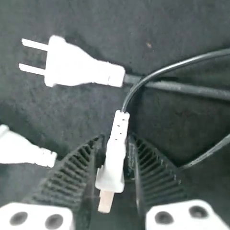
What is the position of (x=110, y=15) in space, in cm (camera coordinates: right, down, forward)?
(-0.3, -5.1, 11.1)

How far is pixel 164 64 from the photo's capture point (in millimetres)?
113

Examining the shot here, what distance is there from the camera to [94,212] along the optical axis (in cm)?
15.2

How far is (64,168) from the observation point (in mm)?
102

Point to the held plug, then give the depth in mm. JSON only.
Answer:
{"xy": [113, 163], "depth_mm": 119}

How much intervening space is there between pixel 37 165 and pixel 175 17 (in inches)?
4.85

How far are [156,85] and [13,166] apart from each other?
0.111m

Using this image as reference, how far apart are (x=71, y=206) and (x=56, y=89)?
7.1 cm

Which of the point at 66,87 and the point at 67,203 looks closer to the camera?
the point at 67,203

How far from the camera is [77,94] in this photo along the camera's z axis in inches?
5.04

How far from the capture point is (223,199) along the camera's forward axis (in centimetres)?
12.9

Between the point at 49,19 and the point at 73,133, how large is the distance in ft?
0.215

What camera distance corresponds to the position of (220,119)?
115mm

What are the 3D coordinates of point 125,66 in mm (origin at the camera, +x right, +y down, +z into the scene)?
(6, -26, 117)

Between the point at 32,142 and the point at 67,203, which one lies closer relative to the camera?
the point at 67,203

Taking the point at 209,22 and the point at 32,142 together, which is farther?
the point at 32,142

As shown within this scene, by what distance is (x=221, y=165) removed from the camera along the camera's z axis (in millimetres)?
123

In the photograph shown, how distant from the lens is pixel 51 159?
13.7 centimetres
